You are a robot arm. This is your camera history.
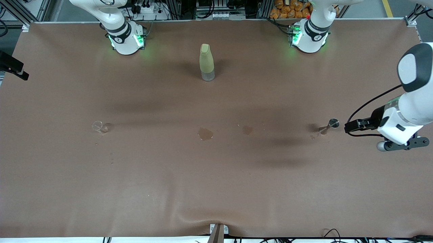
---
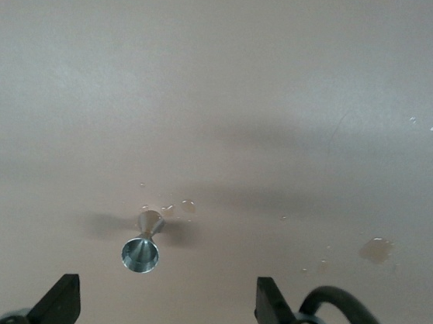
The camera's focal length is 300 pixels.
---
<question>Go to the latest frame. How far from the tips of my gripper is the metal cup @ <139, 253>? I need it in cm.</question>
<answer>24.1 cm.</answer>
